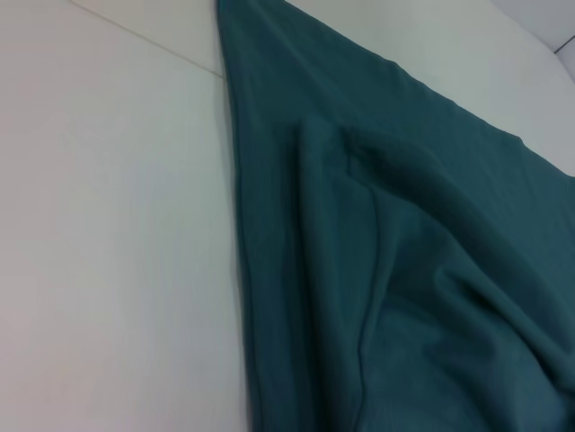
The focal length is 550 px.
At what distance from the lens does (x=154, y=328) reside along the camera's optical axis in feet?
0.671

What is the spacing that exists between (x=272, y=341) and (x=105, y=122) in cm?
12.2

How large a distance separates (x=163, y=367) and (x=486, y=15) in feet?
2.760

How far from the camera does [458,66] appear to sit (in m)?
0.633

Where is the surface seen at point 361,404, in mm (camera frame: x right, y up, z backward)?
(34, -80, -237)

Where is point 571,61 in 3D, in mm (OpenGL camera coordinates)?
(532, 290, -1013)

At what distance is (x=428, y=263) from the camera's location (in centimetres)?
30.4

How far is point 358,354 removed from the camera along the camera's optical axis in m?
0.256

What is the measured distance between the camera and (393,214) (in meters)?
0.324

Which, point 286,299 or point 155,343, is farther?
point 286,299

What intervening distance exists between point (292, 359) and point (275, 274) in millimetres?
40

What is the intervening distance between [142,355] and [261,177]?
4.81 inches

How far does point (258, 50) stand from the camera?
363mm

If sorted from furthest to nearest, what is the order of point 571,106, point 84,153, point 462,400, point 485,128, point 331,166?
1. point 571,106
2. point 485,128
3. point 331,166
4. point 462,400
5. point 84,153

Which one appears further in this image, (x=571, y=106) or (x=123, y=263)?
(x=571, y=106)

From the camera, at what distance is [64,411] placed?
0.557ft

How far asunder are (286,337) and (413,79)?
34.6 centimetres

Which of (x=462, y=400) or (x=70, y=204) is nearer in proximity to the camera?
(x=70, y=204)

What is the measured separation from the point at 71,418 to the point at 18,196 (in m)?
0.082

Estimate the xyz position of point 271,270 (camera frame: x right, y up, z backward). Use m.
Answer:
(-0.004, -0.023, -0.250)

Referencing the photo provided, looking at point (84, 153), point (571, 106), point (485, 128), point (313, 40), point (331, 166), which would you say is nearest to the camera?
point (84, 153)

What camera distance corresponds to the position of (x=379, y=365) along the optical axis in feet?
0.858

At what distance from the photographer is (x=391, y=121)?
0.430 metres
